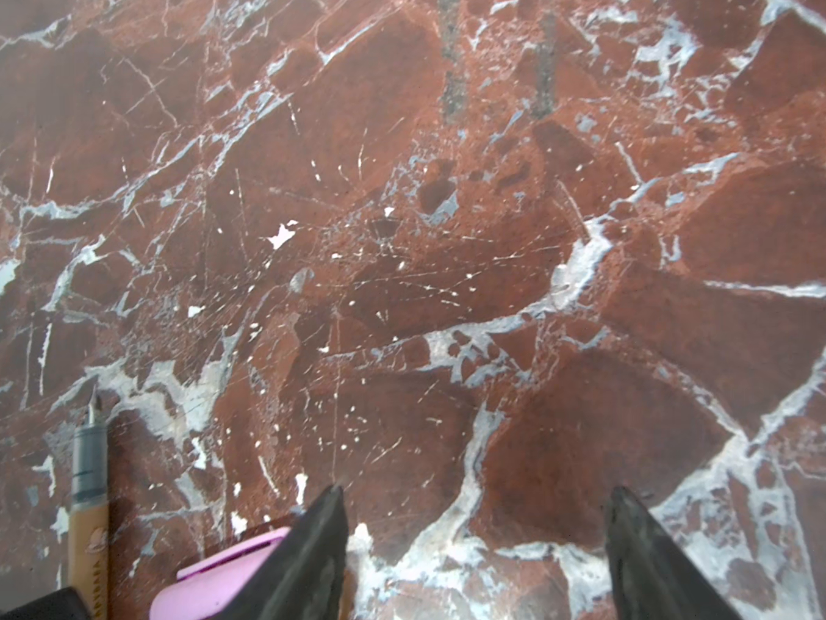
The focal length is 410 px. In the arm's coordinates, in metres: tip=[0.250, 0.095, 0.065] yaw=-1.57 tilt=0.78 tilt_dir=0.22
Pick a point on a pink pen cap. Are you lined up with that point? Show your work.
Pink pen cap: pixel (190, 600)
Where the gripper would land if lowered vertically: (500, 466)
Error right in the image ≈ -0.110 m
Error up in the image ≈ -0.042 m
Image right, in the arm's axes = (cos(yaw), sin(yaw)) = (cos(-1.57), sin(-1.57)) = (0.001, -1.000)
Image up, in the arm's axes = (-sin(yaw), cos(yaw)) = (1.000, 0.001)
Move = error right × image right + error up × image up = -0.110 × (0.001, -1.000) + (-0.042) × (1.000, 0.001) = (-0.042, 0.110) m
Target = tip + move = (0.250, 0.095) + (-0.042, 0.110) = (0.208, 0.205) m
Length of the move = √((-0.042)² + 0.110²) = 0.118 m
Lined up (within 0.02 m)? 0.118 ≥ 0.02, so no
